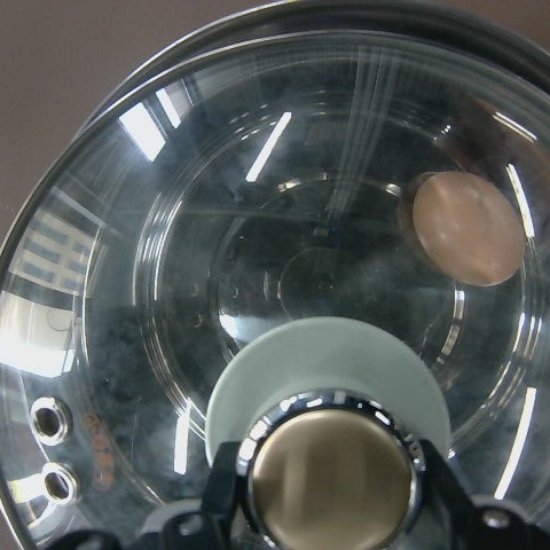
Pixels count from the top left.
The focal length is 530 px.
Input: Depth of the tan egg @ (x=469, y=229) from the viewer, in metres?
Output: Around 0.231 metres
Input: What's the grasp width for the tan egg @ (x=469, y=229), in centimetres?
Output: Around 5.8 centimetres
